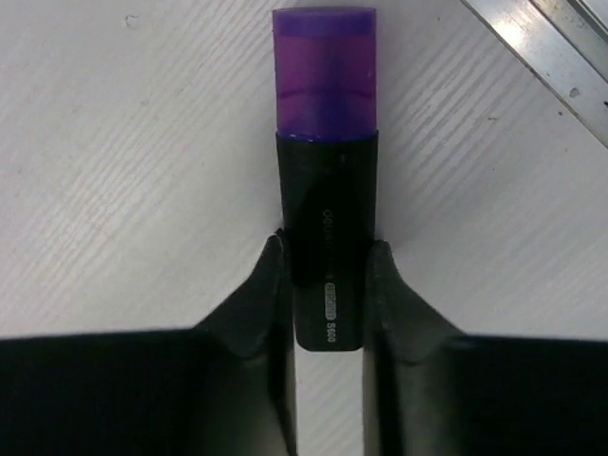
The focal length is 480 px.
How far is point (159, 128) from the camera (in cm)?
14.3
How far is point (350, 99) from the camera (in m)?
0.120
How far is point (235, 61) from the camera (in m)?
0.137
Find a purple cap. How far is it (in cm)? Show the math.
Pixel: (323, 44)
Endpoints: (323, 7), (325, 140)
Apparent size = sqrt((325 - 323)^2 + (140 - 7)^2) = 133 px
True size: about 3.2 cm
Distance from the camera = focal length * true size / apparent size = 480 * 3.2 / 133 = 11.5 cm
